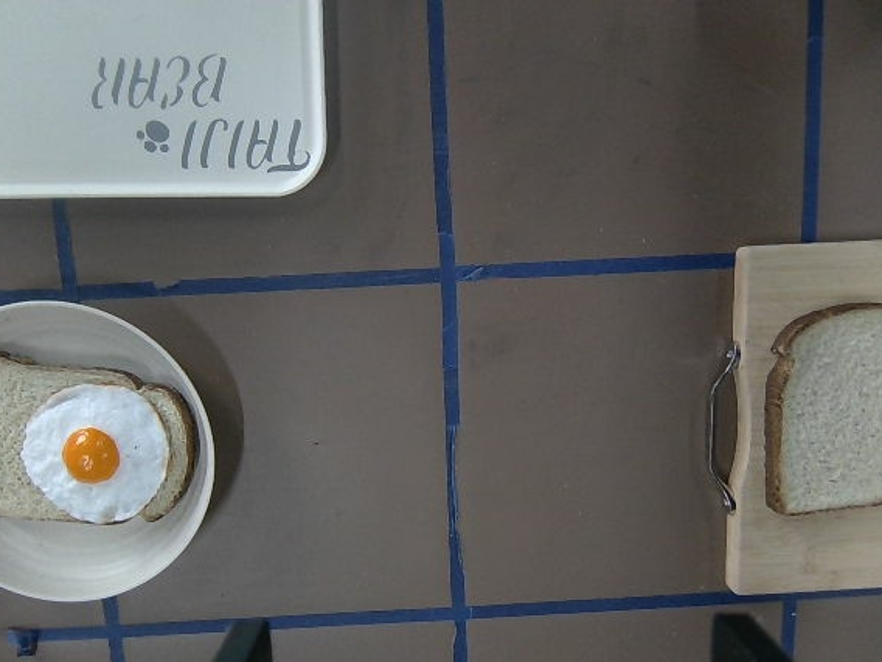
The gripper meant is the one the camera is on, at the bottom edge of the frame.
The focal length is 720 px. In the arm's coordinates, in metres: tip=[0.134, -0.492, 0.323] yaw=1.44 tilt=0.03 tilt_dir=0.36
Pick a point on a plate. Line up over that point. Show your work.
Plate: pixel (52, 560)
Going straight down, the gripper lands at: (446, 401)
Error right in the picture ≈ -0.269 m
Error up in the picture ≈ -0.103 m
Picture right, in the arm's axes = (cos(yaw), sin(yaw)) = (cos(1.44), sin(1.44)) = (0.130, 0.991)
Picture up, in the arm's axes = (-sin(yaw), cos(yaw)) = (-0.991, 0.130)
Move = error right × picture right + error up × picture up = -0.269 × (0.130, 0.991) + (-0.103) × (-0.991, 0.130) = (0.067, -0.280) m
Goal = tip + move = (0.134, -0.492) + (0.067, -0.280) = (0.201, -0.772) m
Length of the move = √(0.067² + (-0.280)²) = 0.288 m
Lined up before moving (within 0.02 m)? 0.288 ≥ 0.02, so no
